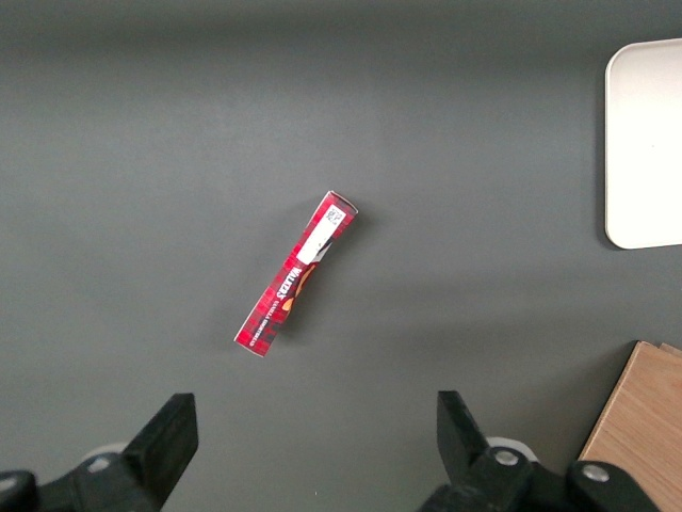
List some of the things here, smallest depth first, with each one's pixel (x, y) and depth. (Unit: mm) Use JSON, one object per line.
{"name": "red plaid box", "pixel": [334, 213], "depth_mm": 474}
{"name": "white plastic tray", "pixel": [644, 82], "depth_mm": 527}

